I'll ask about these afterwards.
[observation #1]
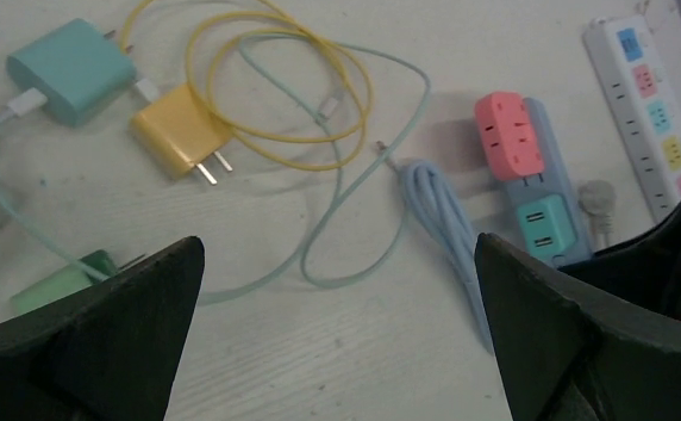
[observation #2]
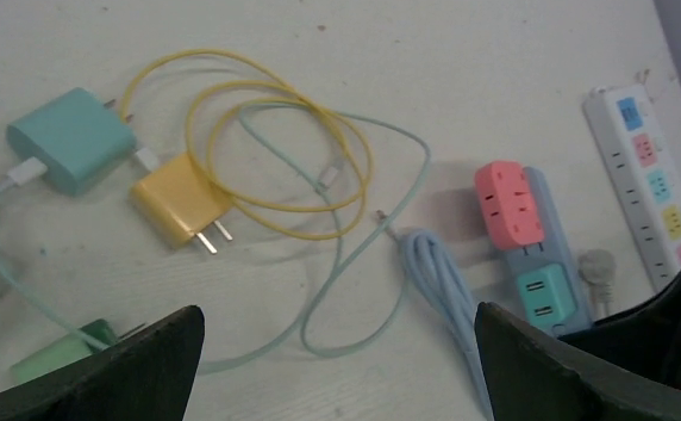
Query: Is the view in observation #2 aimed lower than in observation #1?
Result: no
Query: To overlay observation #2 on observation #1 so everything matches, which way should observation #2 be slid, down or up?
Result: up
